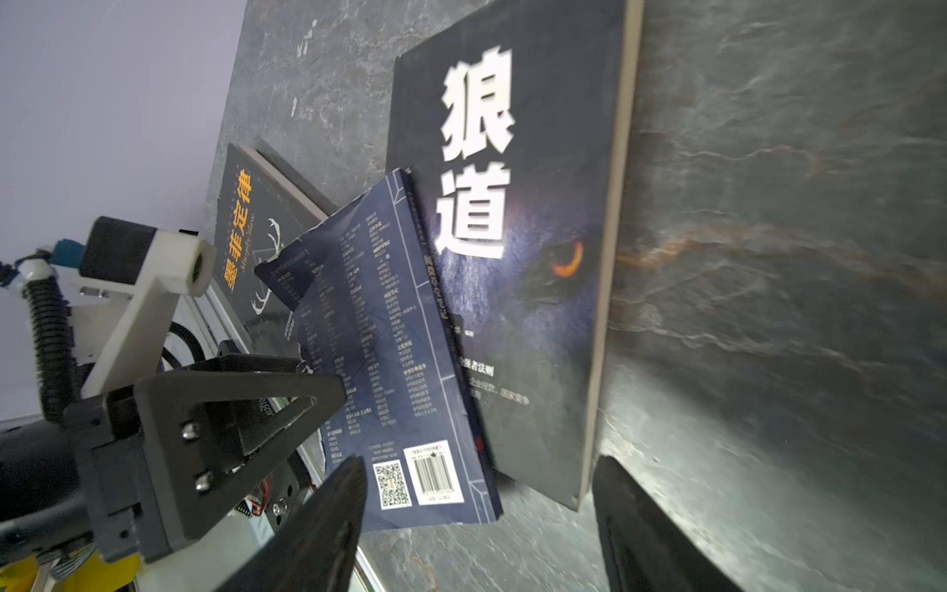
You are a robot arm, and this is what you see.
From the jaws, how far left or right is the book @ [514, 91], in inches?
Right: 0.7 in.
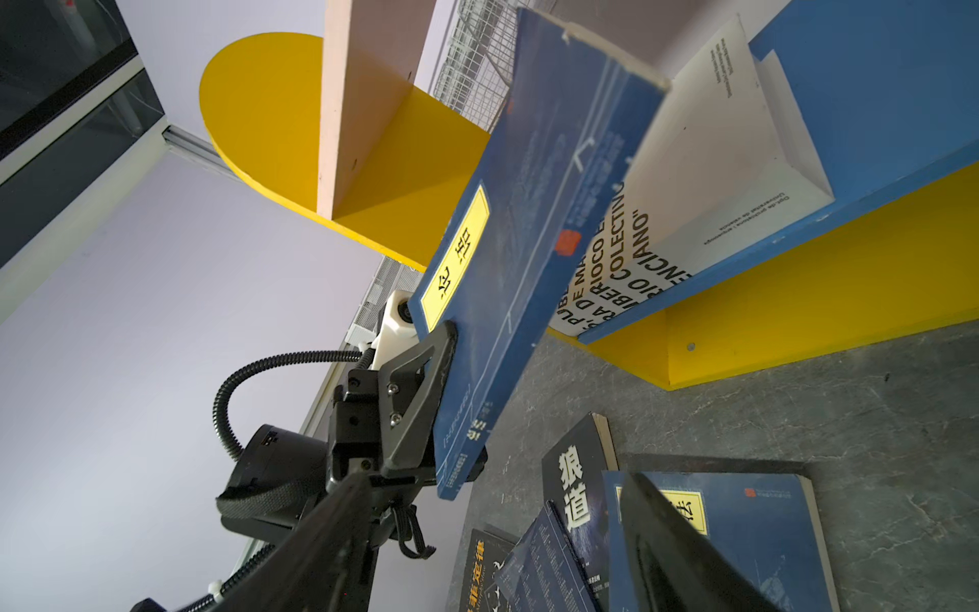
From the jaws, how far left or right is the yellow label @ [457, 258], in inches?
Left: 0.8 in.
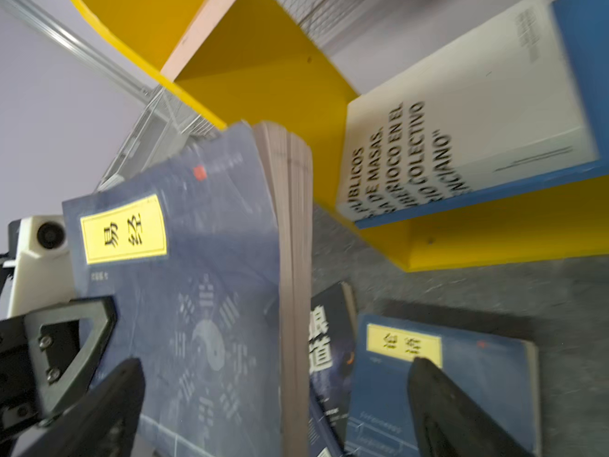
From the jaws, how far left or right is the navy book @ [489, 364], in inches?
Right: 8.5 in.
